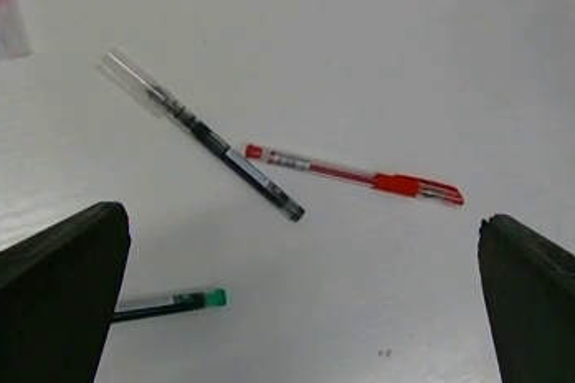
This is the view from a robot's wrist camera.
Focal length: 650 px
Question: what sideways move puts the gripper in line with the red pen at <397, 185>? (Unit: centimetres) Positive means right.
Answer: 5.0

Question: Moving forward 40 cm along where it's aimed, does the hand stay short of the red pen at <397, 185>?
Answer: No

